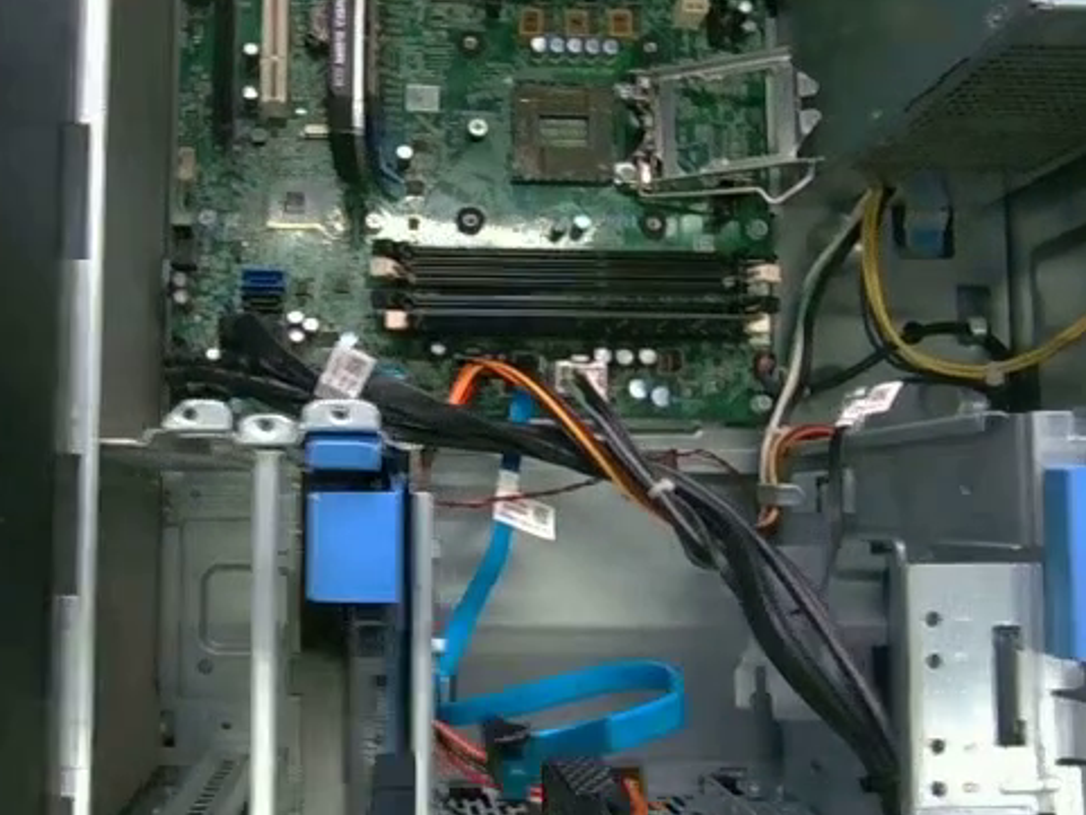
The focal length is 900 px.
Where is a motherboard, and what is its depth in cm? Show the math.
Position in the image: (473, 123)
Opposite edges: (174, 156), (770, 161)
Size in pixels = sqrt((770 - 174)^2 + (161 - 156)^2) = 596 px
Physical size: about 23.4 cm
Distance from the camera = focal length * physical size / size in pixels = 900 * 23.4 / 596 = 35.3 cm
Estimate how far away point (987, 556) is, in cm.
23.1
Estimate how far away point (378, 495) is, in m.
0.214
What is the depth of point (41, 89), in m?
0.200
